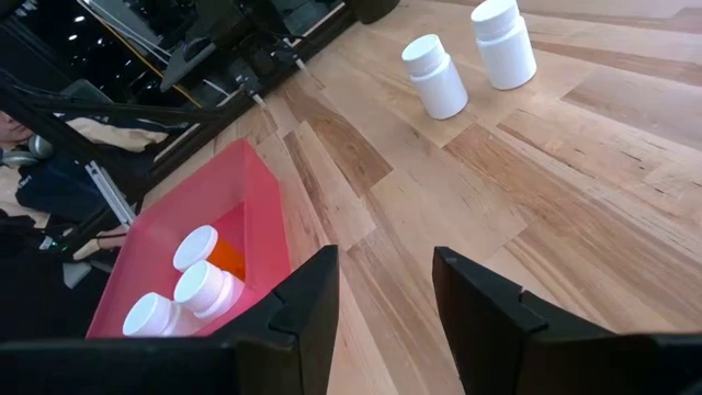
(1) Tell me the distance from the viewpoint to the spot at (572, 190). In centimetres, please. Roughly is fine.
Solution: 23 centimetres.
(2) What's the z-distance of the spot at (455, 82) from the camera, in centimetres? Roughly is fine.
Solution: 33 centimetres.
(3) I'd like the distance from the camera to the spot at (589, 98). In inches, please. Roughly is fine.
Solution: 11 inches.
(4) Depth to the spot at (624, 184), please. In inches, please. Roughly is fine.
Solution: 8 inches.
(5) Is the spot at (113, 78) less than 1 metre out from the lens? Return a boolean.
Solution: False
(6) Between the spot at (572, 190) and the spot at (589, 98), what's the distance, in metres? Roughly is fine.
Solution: 0.09 metres.
